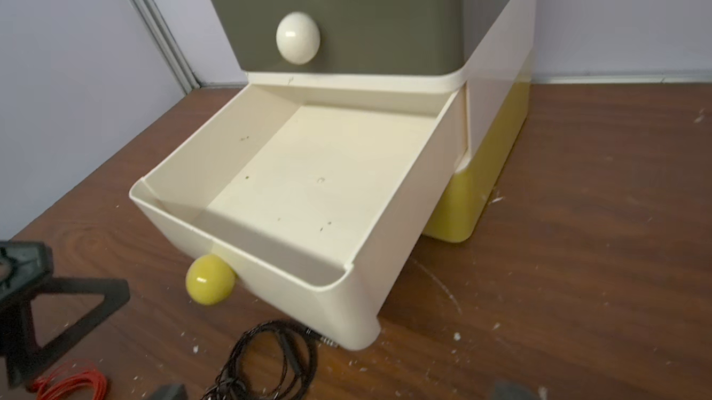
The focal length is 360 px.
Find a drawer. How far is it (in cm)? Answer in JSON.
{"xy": [302, 188], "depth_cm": 29.7}
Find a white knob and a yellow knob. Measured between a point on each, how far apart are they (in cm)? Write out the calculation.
White knob: pixel (298, 36), depth ≈ 23.0 cm
Yellow knob: pixel (209, 276), depth ≈ 21.8 cm
Offset across the image ≈ 15.2 cm
Depth offset = 23.0 - 21.8 = 1.2 cm
Straight-line distance = sqrt(offset across the image^2 + depth offset^2) = sqrt(15.2^2 + 1.2^2) = 15.2 cm
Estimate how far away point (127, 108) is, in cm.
72.7
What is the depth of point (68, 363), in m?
0.357
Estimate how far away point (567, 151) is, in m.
0.341
